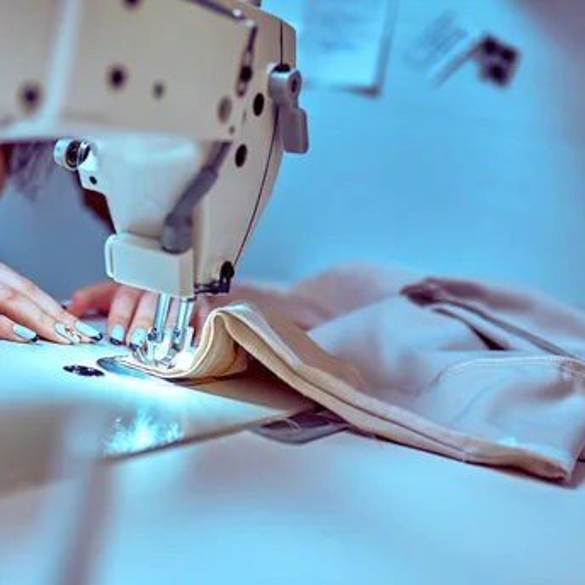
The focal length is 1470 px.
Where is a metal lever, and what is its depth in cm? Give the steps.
Pixel: (289, 109)
Endpoints: (281, 67), (300, 152)
Size in pixels = √((300 - 281)² + (152 - 67)²) = 87 px
True size ≈ 6.0 cm
Depth = focal length × true size / size in pixels = 1470 × 6.0 / 87 = 101.4 cm
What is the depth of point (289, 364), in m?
1.047
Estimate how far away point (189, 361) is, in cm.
106.7
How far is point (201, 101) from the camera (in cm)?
92.8
